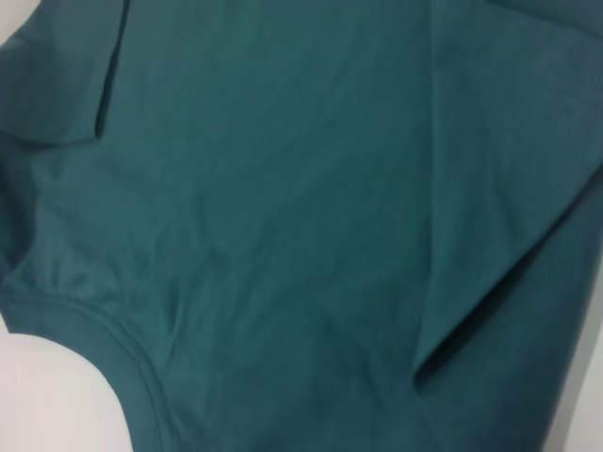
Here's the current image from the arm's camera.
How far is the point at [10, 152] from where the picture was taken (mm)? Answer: approx. 431 millimeters
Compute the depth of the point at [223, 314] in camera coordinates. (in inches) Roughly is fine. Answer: approx. 11 inches
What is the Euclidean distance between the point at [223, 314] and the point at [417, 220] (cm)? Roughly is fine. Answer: approx. 11 centimeters
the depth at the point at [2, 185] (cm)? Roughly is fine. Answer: approx. 42 centimeters
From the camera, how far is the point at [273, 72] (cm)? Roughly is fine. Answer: approx. 32 centimeters
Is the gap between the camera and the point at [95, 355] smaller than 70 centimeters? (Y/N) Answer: Y
